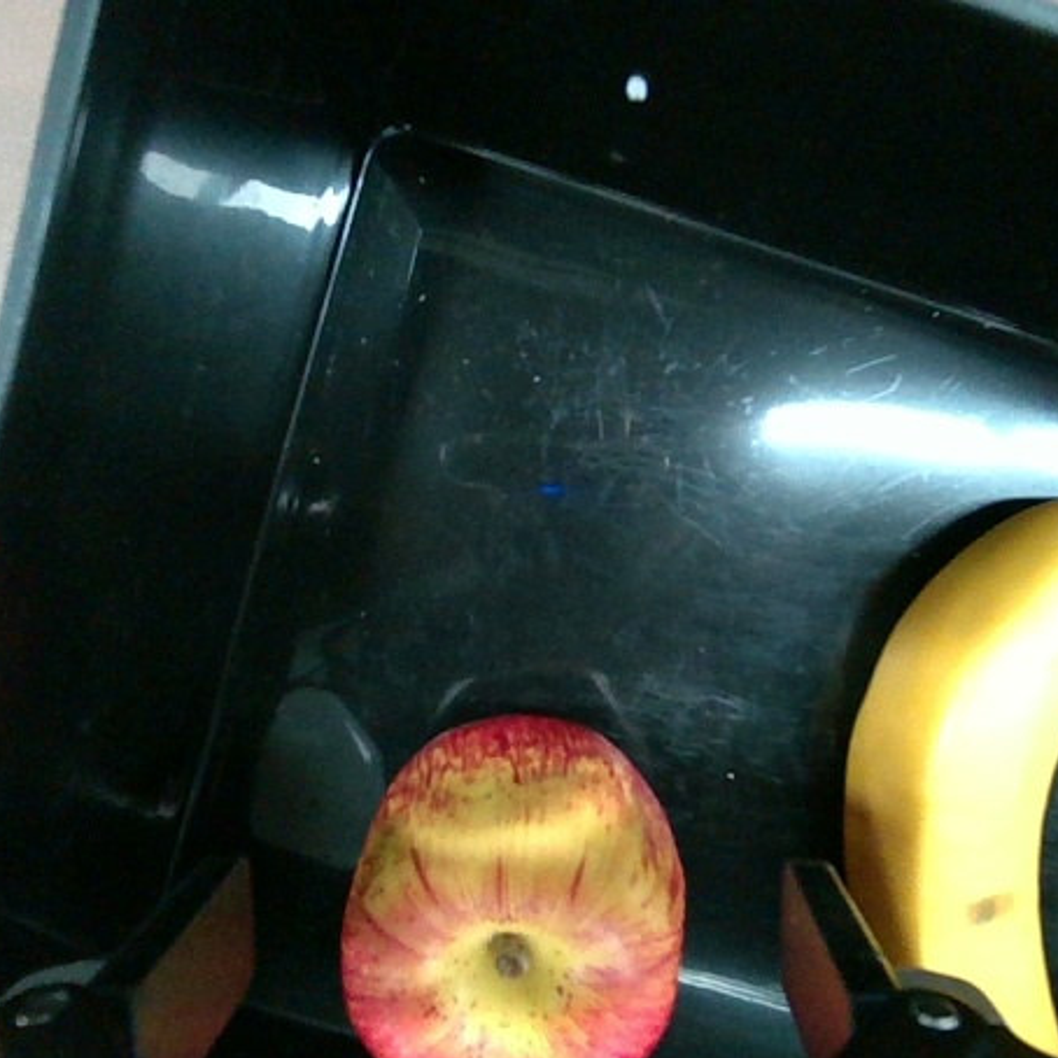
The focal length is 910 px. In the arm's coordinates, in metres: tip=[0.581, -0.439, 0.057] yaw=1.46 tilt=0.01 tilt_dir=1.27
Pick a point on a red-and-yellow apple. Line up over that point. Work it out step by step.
Red-and-yellow apple: at (513, 914)
Where the gripper would land: (517, 910)
Offset right in the picture ≈ 0.000 m
Offset up in the picture ≈ 0.002 m
Picture right, in the arm's axes = (cos(yaw), sin(yaw)) = (cos(1.46), sin(1.46)) = (0.111, 0.994)
Picture up, in the arm's axes = (-sin(yaw), cos(yaw)) = (-0.994, 0.111)
Move = offset right × picture right + offset up × picture up = 0.000 × (0.111, 0.994) + 0.002 × (-0.994, 0.111) = (-0.002, 0.000) m
New position = tip + move = (0.581, -0.439) + (-0.002, 0.000) = (0.579, -0.439) m
Length of the move = √((-0.002)² + 0.000²) = 0.002 m
Lined up to begin with (within 0.02 m)? 0.002 < 0.02, so yes
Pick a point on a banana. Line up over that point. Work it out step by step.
Banana: at (989, 746)
Where the gripper would land: (517, 910)
Offset right in the picture ≈ 0.097 m
Offset up in the picture ≈ 0.021 m
Picture right, in the arm's axes = (cos(yaw), sin(yaw)) = (cos(1.46), sin(1.46)) = (0.111, 0.994)
Picture up, in the arm's axes = (-sin(yaw), cos(yaw)) = (-0.994, 0.111)
Move = offset right × picture right + offset up × picture up = 0.097 × (0.111, 0.994) + 0.021 × (-0.994, 0.111) = (-0.010, 0.099) m
New position = tip + move = (0.581, -0.439) + (-0.010, 0.099) = (0.571, -0.340) m
Length of the move = √((-0.010)² + 0.099²) = 0.100 m
Lined up to begin with (within 0.02 m)? 0.100 ≥ 0.02, so no
